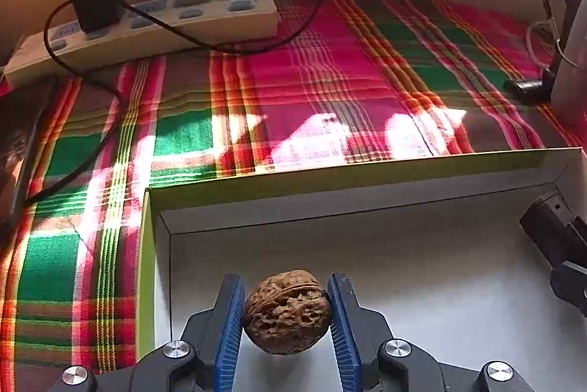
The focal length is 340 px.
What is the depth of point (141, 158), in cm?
18.1
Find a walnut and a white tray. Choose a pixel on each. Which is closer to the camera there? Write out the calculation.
Walnut: pixel (287, 311), depth: about 10.3 cm
White tray: pixel (401, 202), depth: about 15.9 cm
Comparison: 10.3 < 15.9
Answer: walnut
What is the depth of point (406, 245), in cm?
15.0
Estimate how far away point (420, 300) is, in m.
0.14
